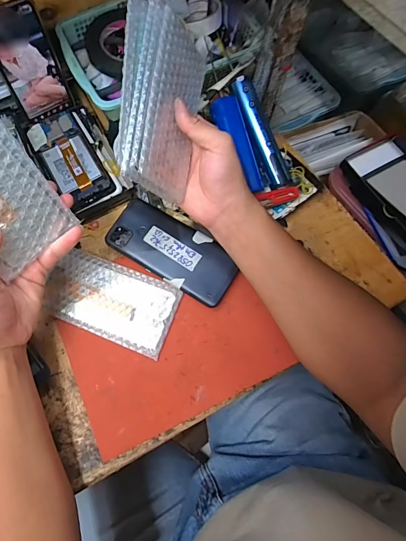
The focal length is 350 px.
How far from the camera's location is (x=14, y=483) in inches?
11.38

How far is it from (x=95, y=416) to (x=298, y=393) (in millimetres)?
314

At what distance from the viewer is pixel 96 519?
50.6 centimetres

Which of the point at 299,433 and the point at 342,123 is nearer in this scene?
the point at 299,433

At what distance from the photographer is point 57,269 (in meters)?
0.413

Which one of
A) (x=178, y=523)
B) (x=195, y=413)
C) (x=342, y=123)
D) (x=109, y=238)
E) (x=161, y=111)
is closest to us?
(x=161, y=111)

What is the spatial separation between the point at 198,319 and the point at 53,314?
0.174m

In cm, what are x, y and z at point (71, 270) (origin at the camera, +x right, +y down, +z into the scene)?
(-16.6, -0.2, 41.4)

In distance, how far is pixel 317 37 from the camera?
27.64 inches

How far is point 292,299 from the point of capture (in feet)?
1.199

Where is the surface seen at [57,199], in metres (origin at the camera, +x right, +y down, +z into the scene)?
(-0.141, -0.069, 0.313)

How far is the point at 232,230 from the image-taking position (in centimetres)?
37.1

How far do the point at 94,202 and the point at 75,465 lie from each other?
0.299 metres

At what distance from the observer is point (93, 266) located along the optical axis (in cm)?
42.1

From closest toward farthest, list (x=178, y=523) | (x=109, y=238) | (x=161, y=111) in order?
(x=161, y=111)
(x=109, y=238)
(x=178, y=523)

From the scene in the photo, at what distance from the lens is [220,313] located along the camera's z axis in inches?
16.52

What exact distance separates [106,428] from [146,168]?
27.3cm

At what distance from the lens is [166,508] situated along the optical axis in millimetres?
502

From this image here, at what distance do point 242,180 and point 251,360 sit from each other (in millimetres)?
198

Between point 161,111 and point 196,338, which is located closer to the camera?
point 161,111

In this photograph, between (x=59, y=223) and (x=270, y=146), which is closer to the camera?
(x=59, y=223)

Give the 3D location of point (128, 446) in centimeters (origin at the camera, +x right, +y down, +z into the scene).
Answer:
(-8.1, 18.3, 36.9)

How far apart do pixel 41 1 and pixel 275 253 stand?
18.71 inches
